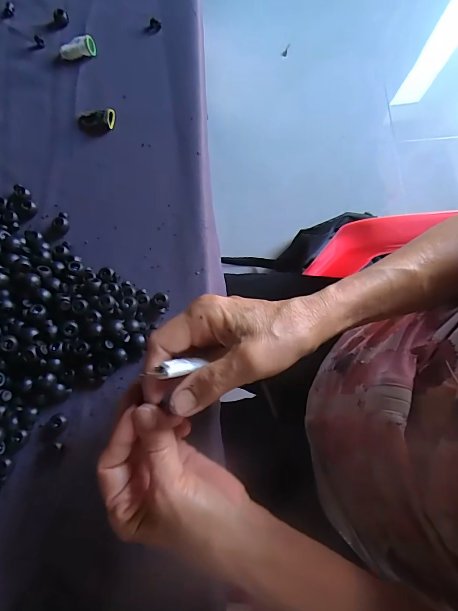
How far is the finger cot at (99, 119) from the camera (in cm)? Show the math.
Opposite edges: (78, 125), (116, 118)
Actual size: about 4.0 cm
Apparent size = sqrt((116 - 78)^2 + (125 - 118)^2) = 39 px
Focal length: about 360 px
Distance = focal length * actual size / apparent size = 360 * 4.0 / 39 = 36.9 cm
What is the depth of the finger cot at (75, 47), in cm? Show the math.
Opposite edges: (59, 51), (96, 45)
Actual size: about 3.9 cm
Apparent size = sqrt((96 - 59)^2 + (51 - 45)^2) = 37 px
Distance = focal length * actual size / apparent size = 360 * 3.9 / 37 = 37.9 cm
